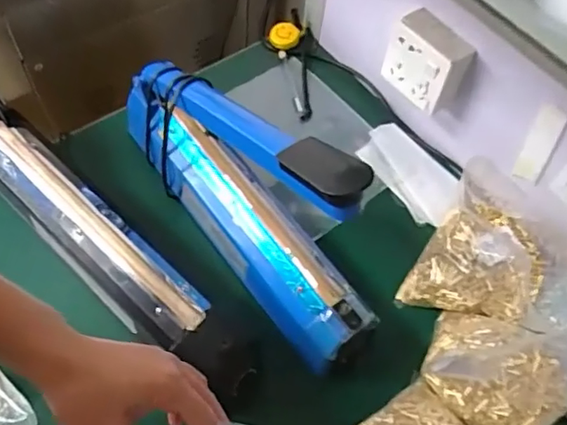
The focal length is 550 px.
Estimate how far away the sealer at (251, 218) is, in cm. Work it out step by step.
Opposite edges: (148, 63), (367, 334)
True span ≈ 35.0 cm
Span in pixels = √((367 - 148)² + (334 - 63)²) = 348 px
Distance from the camera = focal length · true span / span in pixels = 550 · 35.0 / 348 = 55.3 cm
